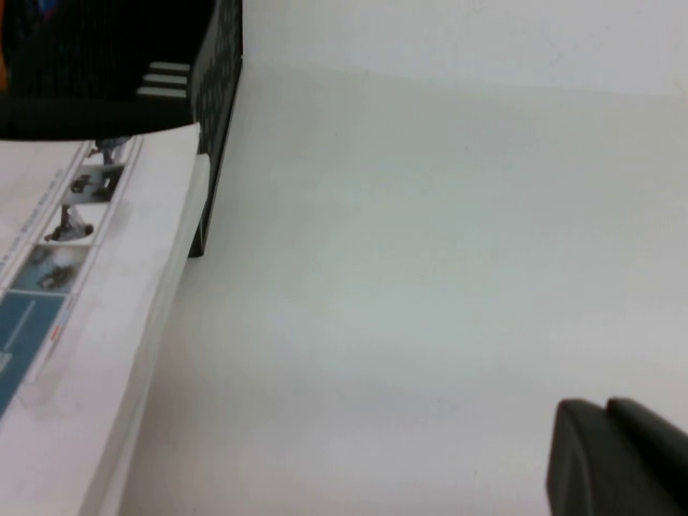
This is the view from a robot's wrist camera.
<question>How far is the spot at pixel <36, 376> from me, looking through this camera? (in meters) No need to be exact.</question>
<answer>Somewhere near 0.22 meters.</answer>
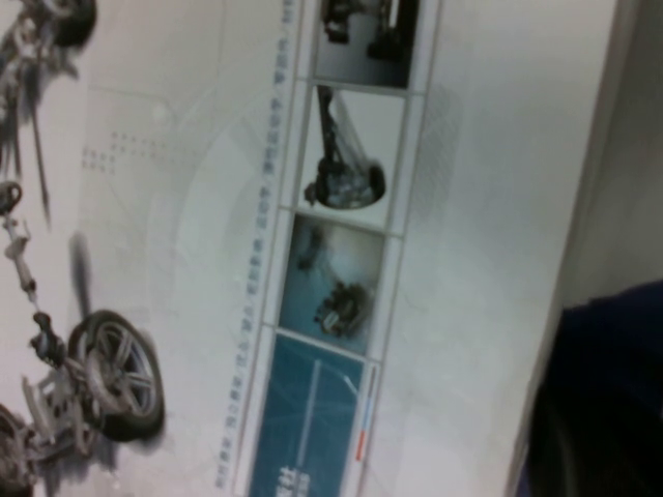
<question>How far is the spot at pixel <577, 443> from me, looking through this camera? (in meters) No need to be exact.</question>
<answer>Somewhere near 0.09 meters.</answer>
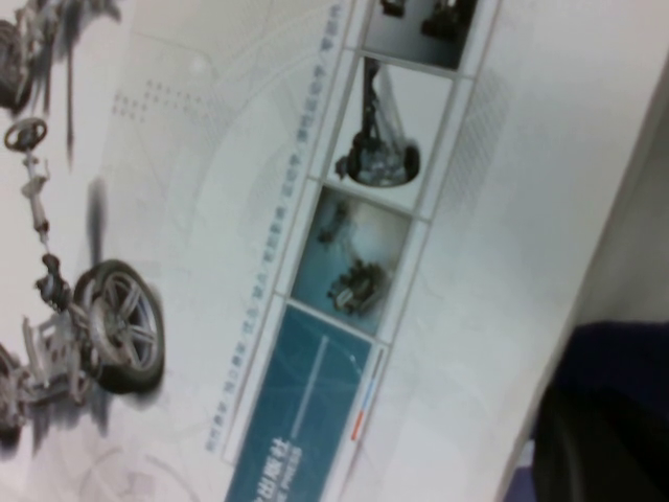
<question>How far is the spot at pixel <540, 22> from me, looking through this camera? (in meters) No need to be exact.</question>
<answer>Somewhere near 0.25 meters.</answer>
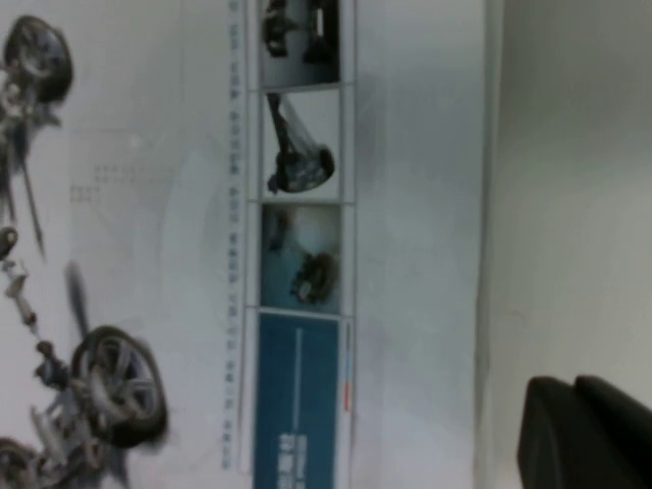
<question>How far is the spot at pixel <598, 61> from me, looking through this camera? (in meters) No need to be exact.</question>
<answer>Somewhere near 0.19 meters.</answer>
